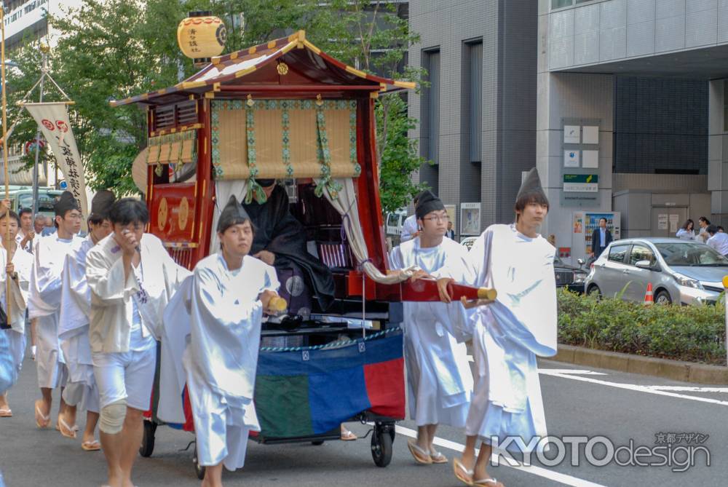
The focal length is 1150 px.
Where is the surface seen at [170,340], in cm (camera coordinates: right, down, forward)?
(-125, 63, 745)

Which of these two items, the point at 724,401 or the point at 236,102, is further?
the point at 724,401

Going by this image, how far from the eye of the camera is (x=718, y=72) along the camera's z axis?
1292 inches

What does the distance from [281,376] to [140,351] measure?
1.09 meters

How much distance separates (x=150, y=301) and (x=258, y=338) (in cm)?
78

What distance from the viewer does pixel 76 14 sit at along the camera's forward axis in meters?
28.3

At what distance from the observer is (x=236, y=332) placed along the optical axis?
702cm

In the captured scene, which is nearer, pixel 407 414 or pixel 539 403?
pixel 539 403

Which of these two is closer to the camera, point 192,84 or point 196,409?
point 196,409

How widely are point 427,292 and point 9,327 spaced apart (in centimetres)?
339

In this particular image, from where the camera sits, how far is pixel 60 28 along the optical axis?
27719 mm

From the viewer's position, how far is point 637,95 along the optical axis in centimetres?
3953

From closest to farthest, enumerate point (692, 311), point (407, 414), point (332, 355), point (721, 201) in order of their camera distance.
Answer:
point (332, 355) < point (407, 414) < point (692, 311) < point (721, 201)

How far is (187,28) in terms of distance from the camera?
12.6 meters

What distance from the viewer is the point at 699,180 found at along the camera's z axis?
120 ft

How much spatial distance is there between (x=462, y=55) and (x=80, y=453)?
3014cm

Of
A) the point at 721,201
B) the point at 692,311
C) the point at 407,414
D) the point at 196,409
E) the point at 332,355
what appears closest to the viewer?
the point at 196,409

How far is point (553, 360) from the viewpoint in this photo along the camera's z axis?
49.1ft

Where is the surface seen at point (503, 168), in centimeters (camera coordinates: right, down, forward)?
(436, -235, 3594)

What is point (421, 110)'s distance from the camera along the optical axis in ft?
131

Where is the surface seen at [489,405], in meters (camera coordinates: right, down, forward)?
(0.79, 1.02, 7.24)

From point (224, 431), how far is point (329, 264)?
3.03m

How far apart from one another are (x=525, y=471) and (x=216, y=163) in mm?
3246
